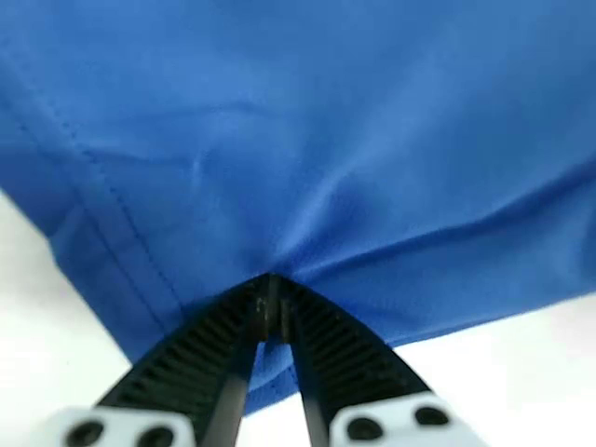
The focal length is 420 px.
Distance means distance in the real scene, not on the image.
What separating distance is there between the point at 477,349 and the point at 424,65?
92 mm

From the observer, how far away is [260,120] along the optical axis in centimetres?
11.3

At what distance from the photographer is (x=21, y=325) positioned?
0.127 m

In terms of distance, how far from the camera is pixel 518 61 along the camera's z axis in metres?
0.114

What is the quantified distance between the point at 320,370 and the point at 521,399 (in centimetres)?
10.2

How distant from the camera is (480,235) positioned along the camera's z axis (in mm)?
137

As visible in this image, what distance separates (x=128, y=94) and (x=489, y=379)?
0.145 m

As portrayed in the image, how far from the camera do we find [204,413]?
0.259 feet

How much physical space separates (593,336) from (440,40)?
0.108 meters

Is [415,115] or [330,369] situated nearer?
[330,369]

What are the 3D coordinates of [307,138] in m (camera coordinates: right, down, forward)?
(0.003, -0.024, 0.117)

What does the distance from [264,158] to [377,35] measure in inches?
1.70

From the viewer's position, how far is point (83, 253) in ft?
0.389

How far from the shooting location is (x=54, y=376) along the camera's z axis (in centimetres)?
13.7

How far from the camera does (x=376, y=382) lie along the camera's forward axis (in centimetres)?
8.6

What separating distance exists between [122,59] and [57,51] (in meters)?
0.015

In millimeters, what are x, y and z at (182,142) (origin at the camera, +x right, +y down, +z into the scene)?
(-31, -22, 113)

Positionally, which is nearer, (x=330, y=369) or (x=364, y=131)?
(x=330, y=369)

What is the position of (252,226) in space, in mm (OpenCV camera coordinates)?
(-13, 1, 124)

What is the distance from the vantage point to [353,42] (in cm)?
10.8
